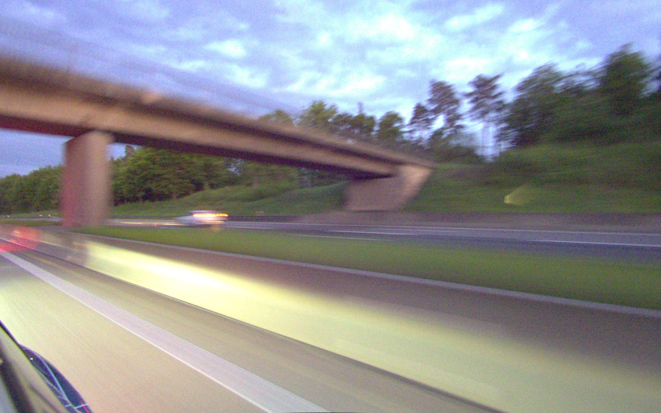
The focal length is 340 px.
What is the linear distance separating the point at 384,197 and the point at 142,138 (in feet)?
72.3

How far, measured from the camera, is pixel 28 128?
47.0 feet

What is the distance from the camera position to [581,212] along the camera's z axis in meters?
22.0

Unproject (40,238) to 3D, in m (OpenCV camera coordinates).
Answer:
(-11.07, 1.26, 13.32)

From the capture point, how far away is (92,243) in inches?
358

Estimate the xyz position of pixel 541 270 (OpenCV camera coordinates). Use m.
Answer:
(1.86, 0.55, 2.95)

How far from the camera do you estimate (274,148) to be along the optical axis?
2149 centimetres

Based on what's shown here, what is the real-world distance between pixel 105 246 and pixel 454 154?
67.6 m

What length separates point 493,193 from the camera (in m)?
28.4

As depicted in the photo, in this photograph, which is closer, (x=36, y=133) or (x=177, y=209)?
(x=36, y=133)

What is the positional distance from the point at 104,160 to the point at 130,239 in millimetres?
8798

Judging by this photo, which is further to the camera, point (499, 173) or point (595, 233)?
point (499, 173)

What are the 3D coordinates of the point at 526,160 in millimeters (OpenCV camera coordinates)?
(17389, -3739, 29614)

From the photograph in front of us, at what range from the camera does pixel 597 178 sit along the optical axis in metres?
25.3

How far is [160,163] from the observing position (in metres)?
69.1

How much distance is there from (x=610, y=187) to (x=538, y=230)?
7589 mm

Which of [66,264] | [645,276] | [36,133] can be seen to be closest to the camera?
[645,276]

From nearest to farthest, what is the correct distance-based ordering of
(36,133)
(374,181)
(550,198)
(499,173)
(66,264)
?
(66,264)
(36,133)
(550,198)
(499,173)
(374,181)

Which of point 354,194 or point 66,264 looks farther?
point 354,194

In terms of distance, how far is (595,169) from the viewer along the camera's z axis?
26089 mm

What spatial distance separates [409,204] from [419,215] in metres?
2.10

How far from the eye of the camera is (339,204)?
3730 cm

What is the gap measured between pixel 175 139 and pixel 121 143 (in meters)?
3.13
